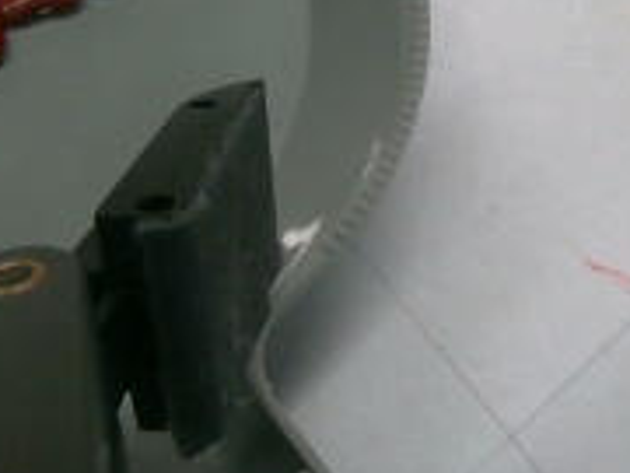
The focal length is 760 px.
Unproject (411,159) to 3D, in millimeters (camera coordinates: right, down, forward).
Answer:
(21, -17, 162)

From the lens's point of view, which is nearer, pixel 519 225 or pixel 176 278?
pixel 176 278

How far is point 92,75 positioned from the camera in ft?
0.537

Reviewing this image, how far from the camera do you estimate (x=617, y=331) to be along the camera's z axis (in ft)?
0.491

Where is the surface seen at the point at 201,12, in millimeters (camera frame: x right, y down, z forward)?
(-24, -49, 171)

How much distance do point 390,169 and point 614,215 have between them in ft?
0.177

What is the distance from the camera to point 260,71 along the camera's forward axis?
0.167 metres

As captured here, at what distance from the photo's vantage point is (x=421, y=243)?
6.08 inches

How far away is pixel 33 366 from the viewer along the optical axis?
6.7cm

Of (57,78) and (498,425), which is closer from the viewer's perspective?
(498,425)

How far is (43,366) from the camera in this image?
2.62 inches

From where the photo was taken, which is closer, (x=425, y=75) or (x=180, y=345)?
(x=180, y=345)

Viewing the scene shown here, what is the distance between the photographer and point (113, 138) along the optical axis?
158 millimetres

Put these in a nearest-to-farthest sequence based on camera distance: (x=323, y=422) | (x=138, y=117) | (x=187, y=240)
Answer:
1. (x=187, y=240)
2. (x=323, y=422)
3. (x=138, y=117)

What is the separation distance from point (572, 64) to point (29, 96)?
118 millimetres

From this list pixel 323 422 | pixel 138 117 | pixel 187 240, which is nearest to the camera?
pixel 187 240

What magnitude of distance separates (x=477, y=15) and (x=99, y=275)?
0.126 metres

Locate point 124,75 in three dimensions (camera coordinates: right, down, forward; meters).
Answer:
(-0.039, -0.034, 0.164)

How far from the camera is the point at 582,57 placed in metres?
0.175

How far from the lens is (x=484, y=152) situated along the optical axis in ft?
0.536

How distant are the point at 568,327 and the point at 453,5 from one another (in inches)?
3.20

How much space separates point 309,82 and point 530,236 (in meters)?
0.058

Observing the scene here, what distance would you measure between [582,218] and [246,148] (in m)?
0.090
